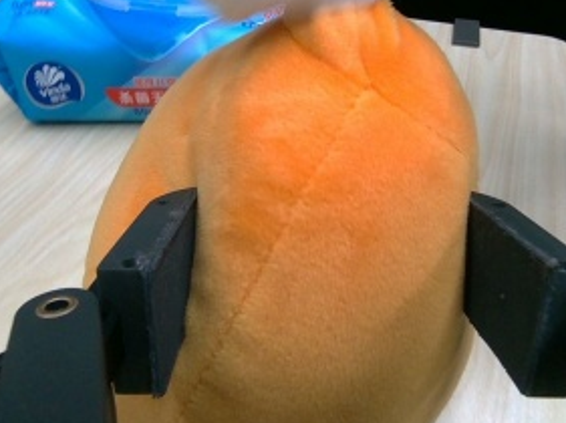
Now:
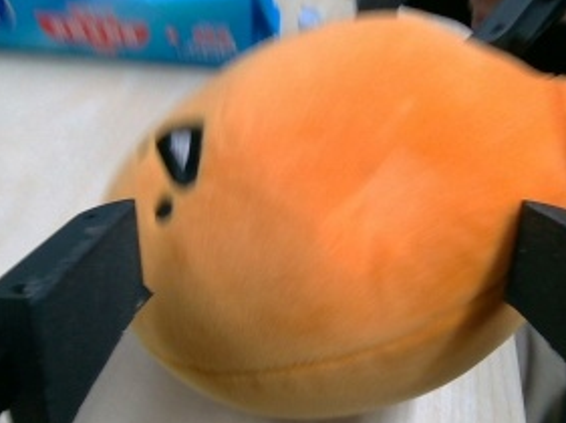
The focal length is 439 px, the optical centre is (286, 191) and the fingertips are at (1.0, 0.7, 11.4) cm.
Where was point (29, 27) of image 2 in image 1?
[101, 101]
